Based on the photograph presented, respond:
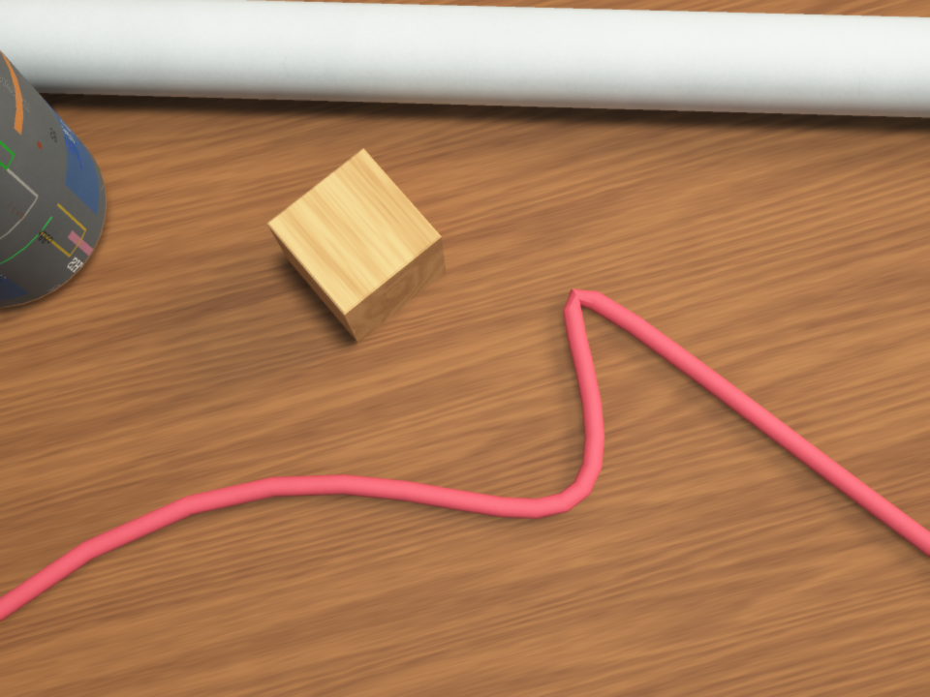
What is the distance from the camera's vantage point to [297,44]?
27.9cm

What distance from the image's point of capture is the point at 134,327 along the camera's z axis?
289 mm

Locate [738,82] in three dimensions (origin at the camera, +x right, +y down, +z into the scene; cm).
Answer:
(6.9, -6.7, 27.8)

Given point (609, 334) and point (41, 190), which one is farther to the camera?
point (609, 334)

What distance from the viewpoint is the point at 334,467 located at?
28.0 centimetres

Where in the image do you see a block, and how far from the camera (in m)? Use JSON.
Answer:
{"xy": [360, 244], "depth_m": 0.262}

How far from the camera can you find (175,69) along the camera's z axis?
28.2 centimetres

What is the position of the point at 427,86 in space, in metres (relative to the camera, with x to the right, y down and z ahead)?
(-0.009, -0.067, 0.283)

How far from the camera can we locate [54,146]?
0.844 feet

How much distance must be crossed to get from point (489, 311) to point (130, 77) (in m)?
0.110

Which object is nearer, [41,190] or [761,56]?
[41,190]

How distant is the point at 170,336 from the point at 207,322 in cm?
1.0

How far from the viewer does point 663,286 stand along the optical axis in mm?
289

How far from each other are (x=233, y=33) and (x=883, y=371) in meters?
0.185

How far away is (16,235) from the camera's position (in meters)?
0.254

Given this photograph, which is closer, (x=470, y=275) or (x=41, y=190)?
(x=41, y=190)

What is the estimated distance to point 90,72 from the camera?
0.284 m

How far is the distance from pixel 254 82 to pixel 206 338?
2.63 inches
